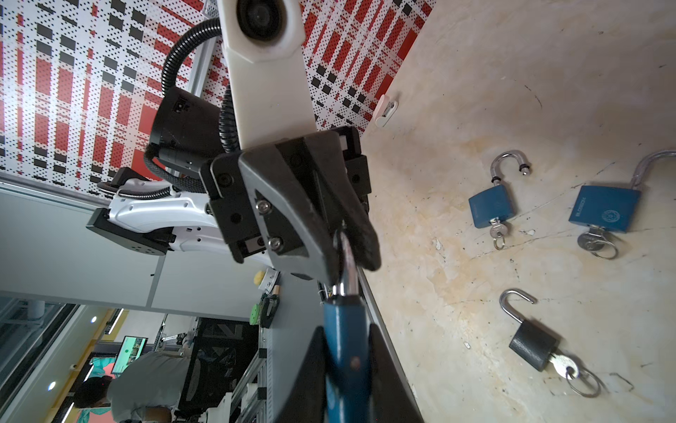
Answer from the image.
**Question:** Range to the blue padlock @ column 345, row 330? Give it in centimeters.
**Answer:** about 7.6 centimetres

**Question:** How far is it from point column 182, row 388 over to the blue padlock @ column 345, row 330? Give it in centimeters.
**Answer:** about 213.6 centimetres

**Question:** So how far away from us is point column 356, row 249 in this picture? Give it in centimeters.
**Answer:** about 9.3 centimetres

